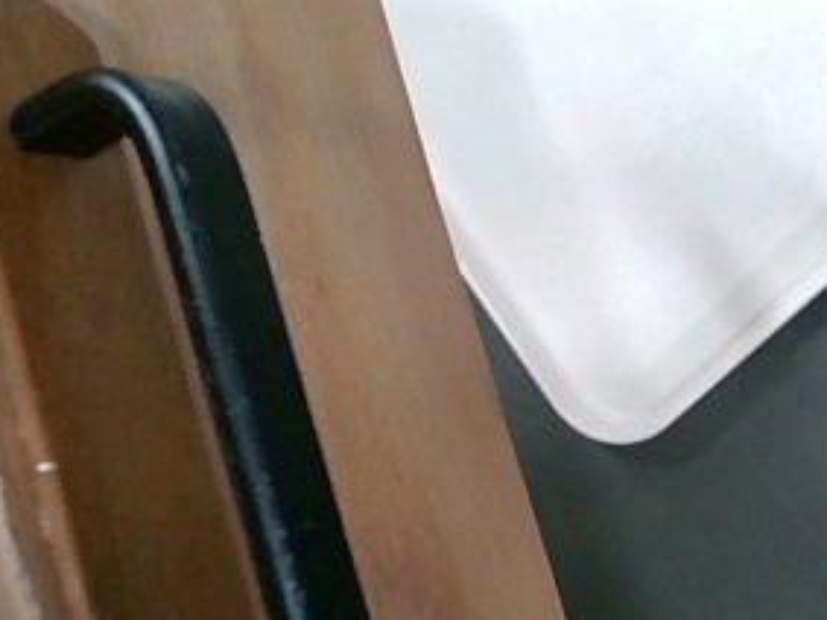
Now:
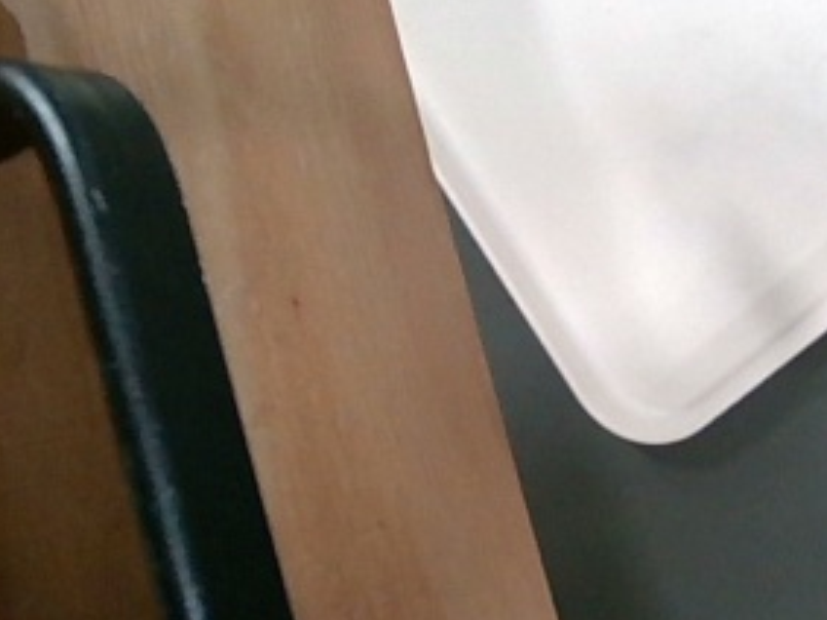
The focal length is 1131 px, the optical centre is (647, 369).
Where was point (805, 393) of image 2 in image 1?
[760, 390]
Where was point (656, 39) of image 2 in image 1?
[614, 76]
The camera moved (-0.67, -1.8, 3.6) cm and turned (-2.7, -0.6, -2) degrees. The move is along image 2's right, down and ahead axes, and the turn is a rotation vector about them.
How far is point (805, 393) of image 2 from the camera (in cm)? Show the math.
Same point in image 1: (760, 390)
Lens distortion: small
Without the rotation = (760, 390) rotated by (2.7, 0.6, 2) degrees = (772, 341)
Parallax in y = 341 - 393 = -52 px
Pixels from centre = 341 - 369 = -28 px
Depth = (focal length × move down - pixels from centre × move ahead) / parallax = (1131 × (-1.8) - (-28) × 3.6) / (-52) = (-2035.8 - (-100.8)) / (-52) = -1935 / (-52) = 37.2 cm
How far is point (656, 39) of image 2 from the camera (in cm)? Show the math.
Same point in image 1: (614, 76)
Lens distortion: small
Without the rotation = (614, 76) rotated by (2.7, 0.6, 2) degrees = (637, 18)
Parallax in y = 18 - 39 = -21 px
Pixels from centre = 18 - 369 = -351 px
Depth = (focal length × move down - pixels from centre × move ahead) / parallax = (1131 × (-1.8) - (-351) × 3.6) / (-21) = (-2035.8 - (-1263.6)) / (-21) = -772.2 / (-21) = 36.8 cm
